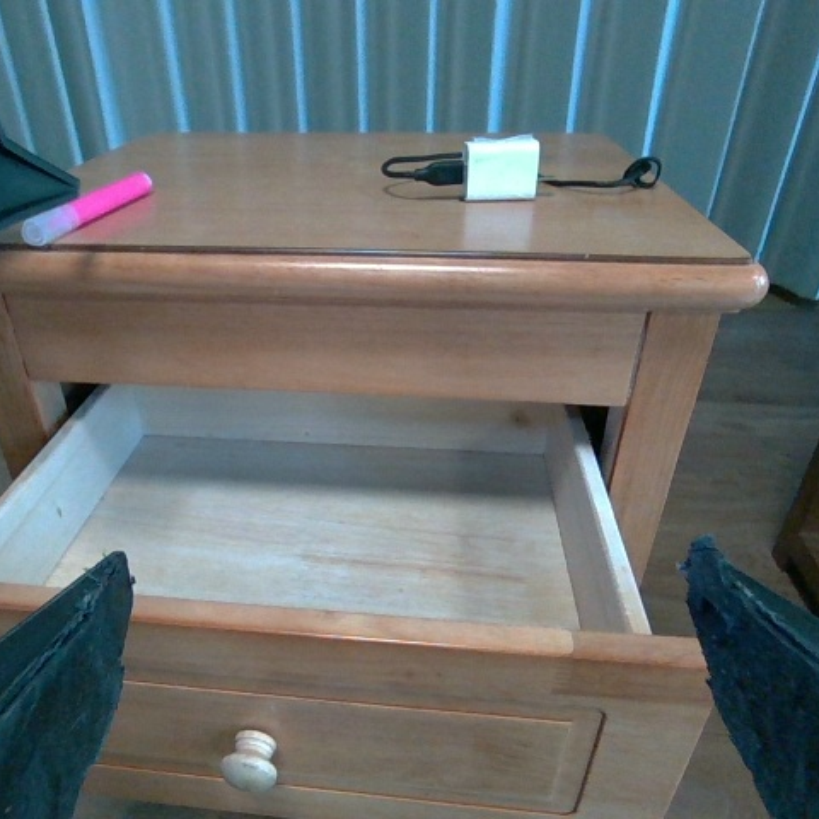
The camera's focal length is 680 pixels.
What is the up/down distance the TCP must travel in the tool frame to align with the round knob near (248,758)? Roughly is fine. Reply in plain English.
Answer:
0.21 metres down in the tool frame.
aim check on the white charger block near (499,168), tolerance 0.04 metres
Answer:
No
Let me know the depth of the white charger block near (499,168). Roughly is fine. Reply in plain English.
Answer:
Close to 0.45 metres.
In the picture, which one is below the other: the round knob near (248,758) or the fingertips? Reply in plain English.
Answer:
In the picture, the round knob near (248,758) is below the fingertips.
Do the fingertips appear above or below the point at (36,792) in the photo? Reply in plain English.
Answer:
The fingertips appear above the point at (36,792) in the photo.
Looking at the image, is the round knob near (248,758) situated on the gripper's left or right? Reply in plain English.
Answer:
That's left.
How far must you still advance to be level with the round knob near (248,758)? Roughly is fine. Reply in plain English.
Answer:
0.10 metres ahead.
